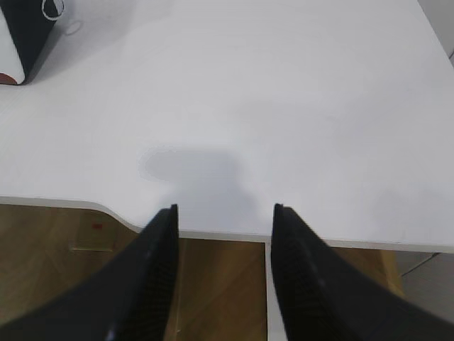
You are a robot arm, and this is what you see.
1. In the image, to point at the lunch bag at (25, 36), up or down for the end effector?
Up.
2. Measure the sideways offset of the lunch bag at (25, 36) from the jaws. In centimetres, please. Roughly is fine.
21 cm to the left.
